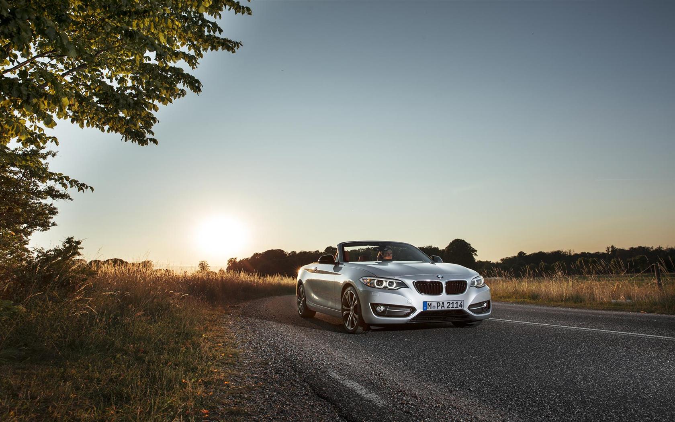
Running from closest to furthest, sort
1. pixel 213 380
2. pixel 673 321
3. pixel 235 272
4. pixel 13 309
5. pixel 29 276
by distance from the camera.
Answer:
pixel 213 380 → pixel 13 309 → pixel 29 276 → pixel 673 321 → pixel 235 272

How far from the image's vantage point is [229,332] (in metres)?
7.65

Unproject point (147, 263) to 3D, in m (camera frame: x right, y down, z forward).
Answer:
(-5.73, 1.58, 13.09)

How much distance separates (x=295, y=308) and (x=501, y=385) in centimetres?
867

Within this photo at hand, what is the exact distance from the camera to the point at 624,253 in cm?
4378

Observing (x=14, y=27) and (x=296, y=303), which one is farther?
(x=296, y=303)

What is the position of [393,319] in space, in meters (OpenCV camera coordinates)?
(0.87, 1.69, 6.77)

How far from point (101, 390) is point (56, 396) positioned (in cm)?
37

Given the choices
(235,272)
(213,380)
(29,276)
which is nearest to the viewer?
(213,380)

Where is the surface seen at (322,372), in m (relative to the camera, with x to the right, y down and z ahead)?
(-0.17, 1.79, 4.84)

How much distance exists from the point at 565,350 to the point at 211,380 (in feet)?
15.1

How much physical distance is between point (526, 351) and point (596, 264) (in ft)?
42.6

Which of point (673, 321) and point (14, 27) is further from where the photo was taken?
point (673, 321)

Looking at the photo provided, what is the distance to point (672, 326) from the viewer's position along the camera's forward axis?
795cm

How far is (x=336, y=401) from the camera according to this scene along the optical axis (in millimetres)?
3793

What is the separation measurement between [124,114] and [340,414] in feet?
25.2

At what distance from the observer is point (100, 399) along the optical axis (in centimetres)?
371

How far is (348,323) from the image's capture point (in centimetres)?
759

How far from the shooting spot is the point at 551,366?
502cm

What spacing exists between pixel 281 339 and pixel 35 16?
5.33 meters

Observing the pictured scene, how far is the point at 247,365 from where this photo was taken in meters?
5.22

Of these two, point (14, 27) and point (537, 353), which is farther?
point (537, 353)

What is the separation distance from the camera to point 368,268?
7402mm
